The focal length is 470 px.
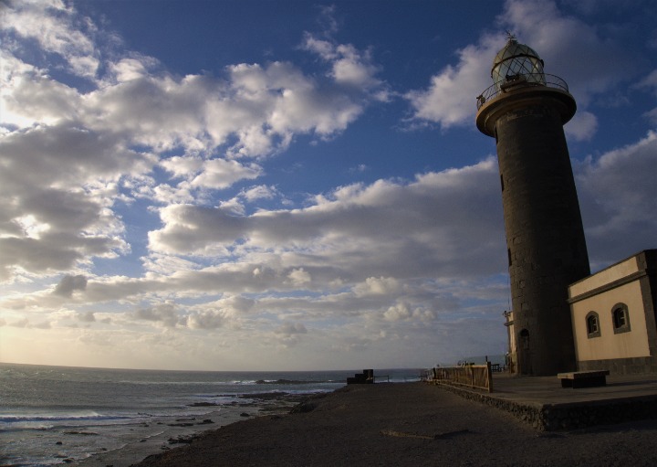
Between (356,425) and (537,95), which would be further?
(537,95)

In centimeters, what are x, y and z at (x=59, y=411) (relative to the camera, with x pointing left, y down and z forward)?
(1814, 1201, 3191)

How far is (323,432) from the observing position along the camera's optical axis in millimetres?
10242

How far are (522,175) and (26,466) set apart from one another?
18644 mm

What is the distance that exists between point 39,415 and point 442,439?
29943mm

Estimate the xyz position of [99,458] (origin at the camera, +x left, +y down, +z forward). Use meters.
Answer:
(6.89, 6.76, 14.24)

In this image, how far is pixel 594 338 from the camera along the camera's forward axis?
14961mm

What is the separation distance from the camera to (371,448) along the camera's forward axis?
26.2ft

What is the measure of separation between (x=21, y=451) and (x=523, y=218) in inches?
765

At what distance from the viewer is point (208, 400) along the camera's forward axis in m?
41.8

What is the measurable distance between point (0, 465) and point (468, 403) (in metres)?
13.2

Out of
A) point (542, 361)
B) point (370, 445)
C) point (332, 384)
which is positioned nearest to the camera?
point (370, 445)

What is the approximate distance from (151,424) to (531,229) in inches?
772

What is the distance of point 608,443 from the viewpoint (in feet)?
21.2

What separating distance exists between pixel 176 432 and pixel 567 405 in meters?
16.3

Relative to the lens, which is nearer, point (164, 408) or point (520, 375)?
point (520, 375)

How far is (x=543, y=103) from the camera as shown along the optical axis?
59.7 feet

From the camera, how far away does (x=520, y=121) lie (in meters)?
18.2

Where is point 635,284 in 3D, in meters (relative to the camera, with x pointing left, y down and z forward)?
(-8.27, 1.38, 12.73)

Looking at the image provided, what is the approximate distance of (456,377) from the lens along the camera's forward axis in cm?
1641

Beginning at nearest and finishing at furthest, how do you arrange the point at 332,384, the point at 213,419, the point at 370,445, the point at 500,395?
the point at 370,445 → the point at 500,395 → the point at 213,419 → the point at 332,384

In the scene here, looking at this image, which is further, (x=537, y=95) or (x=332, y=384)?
(x=332, y=384)

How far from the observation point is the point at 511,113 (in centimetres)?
1864
